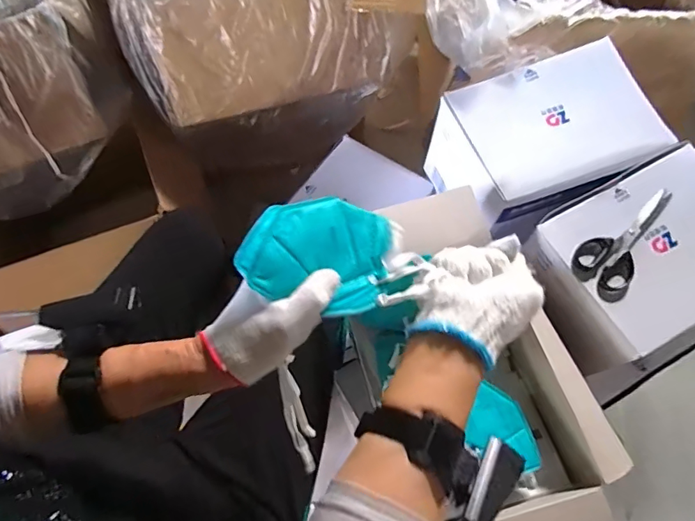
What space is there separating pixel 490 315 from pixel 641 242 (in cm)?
36.9

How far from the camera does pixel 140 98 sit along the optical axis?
0.88 metres

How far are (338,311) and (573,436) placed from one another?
0.33m

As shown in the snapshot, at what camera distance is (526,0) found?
0.72 m

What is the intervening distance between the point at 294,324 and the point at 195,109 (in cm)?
60.2

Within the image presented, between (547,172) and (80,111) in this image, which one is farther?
(80,111)

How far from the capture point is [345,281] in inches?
15.25

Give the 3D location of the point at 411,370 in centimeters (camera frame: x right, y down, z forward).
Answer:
(4.7, 8.2, 35.3)

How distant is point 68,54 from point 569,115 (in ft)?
2.46

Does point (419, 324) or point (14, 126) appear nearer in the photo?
point (419, 324)

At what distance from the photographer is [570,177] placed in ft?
2.12

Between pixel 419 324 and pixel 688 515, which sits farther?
pixel 688 515

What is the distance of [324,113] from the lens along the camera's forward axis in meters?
0.95

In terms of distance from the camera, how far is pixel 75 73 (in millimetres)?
735

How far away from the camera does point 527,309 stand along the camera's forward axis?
1.264 ft

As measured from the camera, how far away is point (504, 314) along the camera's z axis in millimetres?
368

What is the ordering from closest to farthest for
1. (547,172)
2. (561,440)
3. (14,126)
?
1. (561,440)
2. (547,172)
3. (14,126)

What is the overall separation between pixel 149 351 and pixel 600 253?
20.77 inches

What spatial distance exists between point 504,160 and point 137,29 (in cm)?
60.1

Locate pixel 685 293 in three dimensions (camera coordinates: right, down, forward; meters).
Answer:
(0.401, 0.040, 0.582)

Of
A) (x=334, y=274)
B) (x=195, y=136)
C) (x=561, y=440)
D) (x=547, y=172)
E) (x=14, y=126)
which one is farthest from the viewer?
(x=195, y=136)

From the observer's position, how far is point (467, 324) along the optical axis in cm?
36.0

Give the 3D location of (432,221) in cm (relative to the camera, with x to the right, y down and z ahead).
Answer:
(10.7, -4.9, 60.9)
